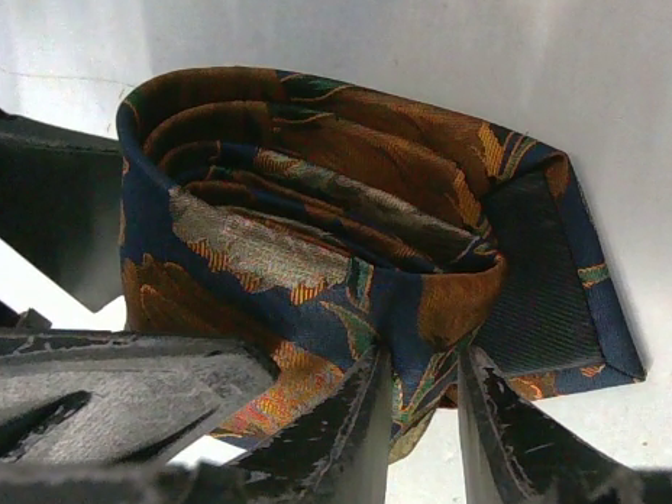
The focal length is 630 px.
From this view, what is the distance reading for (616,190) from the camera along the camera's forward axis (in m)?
0.135

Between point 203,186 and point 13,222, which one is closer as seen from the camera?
point 203,186

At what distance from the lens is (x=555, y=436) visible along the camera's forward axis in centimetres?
8.4

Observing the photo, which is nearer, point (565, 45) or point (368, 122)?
point (565, 45)

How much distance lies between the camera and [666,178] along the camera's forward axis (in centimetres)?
12.7

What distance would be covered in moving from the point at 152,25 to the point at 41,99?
0.098 m

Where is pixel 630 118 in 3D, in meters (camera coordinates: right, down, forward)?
(0.064, -0.029, 0.129)

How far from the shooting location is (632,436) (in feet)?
0.471

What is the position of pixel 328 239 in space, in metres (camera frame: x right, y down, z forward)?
(-0.001, -0.003, 0.143)

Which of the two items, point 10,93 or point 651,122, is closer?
point 651,122

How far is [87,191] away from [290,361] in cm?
9.4

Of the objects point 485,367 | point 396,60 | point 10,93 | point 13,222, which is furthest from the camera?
point 10,93

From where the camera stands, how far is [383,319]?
0.132m

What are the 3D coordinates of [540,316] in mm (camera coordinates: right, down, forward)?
(51, 16, 149)

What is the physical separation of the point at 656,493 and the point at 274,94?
5.76 inches

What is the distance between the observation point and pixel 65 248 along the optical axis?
0.209m

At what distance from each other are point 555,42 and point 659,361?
0.254 feet

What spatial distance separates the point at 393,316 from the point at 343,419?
3.8 cm

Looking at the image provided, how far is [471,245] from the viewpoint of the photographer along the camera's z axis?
14.2cm

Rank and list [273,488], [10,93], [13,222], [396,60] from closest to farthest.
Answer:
[273,488] < [396,60] < [13,222] < [10,93]

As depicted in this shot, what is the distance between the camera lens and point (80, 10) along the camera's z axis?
0.883 ft

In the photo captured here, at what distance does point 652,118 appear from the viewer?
12.6cm

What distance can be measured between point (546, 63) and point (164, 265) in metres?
0.097
